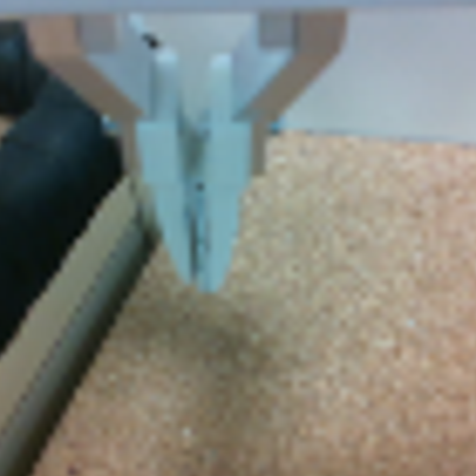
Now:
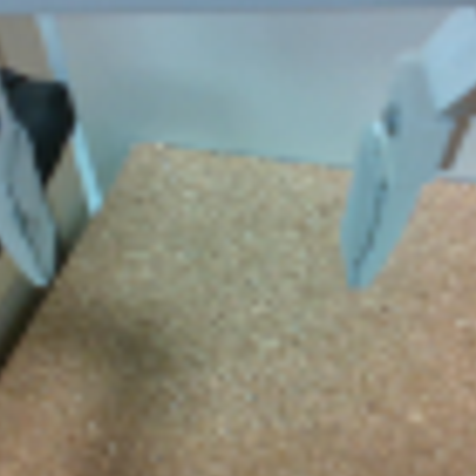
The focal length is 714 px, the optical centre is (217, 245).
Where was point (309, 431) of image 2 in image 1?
[436, 443]
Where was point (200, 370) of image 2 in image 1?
[304, 372]
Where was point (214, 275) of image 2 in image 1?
[316, 266]
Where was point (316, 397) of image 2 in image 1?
[442, 404]
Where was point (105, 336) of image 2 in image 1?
[198, 333]
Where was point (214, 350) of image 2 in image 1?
[319, 348]
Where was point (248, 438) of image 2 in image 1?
[364, 449]
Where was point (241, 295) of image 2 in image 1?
[348, 288]
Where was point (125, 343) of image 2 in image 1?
[220, 340]
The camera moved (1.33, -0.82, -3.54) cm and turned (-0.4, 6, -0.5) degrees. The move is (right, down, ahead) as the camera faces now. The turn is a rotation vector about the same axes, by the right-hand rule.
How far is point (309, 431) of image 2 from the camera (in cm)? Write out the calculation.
Same point in image 1: (436, 443)
Lens distortion: small
Without the rotation = (436, 443) rotated by (0.4, -6, 0.5) degrees = (354, 434)
Disparity in x = 354 - 309 = 45 px
Pixels from centre = 354 - 217 = 137 px
Depth = (focal length · move right - pixels from centre · move ahead) / disparity = (714 · 1.33 - 137 · (-3.54)) / 45 = (949.62 - (-484.98)) / 45 = 1434.6 / 45 = 31.9 cm
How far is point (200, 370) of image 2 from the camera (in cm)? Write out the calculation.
Same point in image 1: (304, 372)
Lens distortion: small
Without the rotation = (304, 372) rotated by (0.4, -6, 0.5) degrees = (228, 366)
Disparity in x = 228 - 200 = 28 px
Pixels from centre = 228 - 217 = 11 px
Depth = (focal length · move right - pixels from centre · move ahead) / disparity = (714 · 1.33 - 11 · (-3.54)) / 28 = (949.62 - (-38.94)) / 28 = 988.56 / 28 = 35.3 cm
